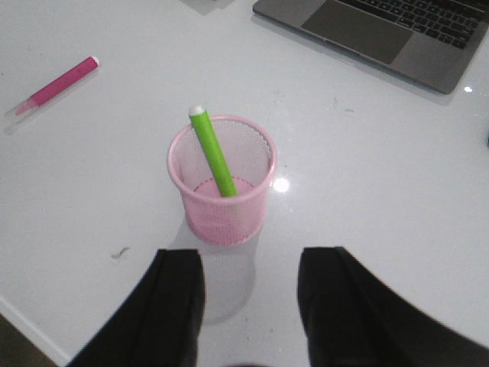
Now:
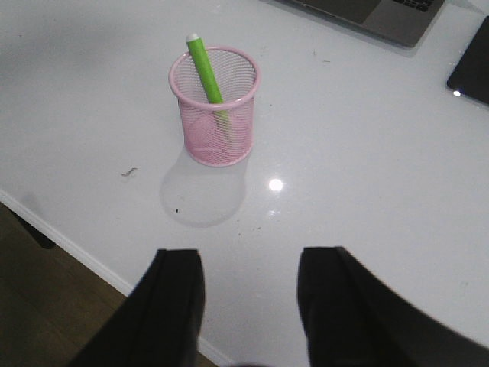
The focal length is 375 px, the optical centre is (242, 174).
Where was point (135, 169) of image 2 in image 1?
[127, 249]
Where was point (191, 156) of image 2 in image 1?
[193, 231]
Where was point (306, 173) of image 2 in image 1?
hidden
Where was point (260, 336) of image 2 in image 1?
out of view
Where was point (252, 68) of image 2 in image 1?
[266, 145]
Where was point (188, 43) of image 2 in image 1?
[191, 117]
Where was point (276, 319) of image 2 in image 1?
out of view
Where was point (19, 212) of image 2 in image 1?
out of view
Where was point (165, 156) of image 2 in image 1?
[164, 230]
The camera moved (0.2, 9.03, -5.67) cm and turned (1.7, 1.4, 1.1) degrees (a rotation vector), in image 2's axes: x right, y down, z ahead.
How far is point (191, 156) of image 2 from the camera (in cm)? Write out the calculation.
In image 1: (193, 231)
Lens distortion: small
Corrected for the turn = (193, 231) rotated by (-1.7, -1.4, -1.1) degrees = (185, 244)
Shift in y = 244 − 156 = 88 px
Pixels from centre = 244 − 174 = 70 px
Depth = (focal length × move down − pixels from centre × move ahead) / shift = (375 × 9.03 − 70 × (-5.67)) / 88 = (3386.25 − (-396.9)) / 88 = 3783.15 / 88 = 43.0 cm
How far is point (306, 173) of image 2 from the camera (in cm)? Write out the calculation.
In image 1: hidden, so can't triangulate
Depth ≈ 42.2 cm
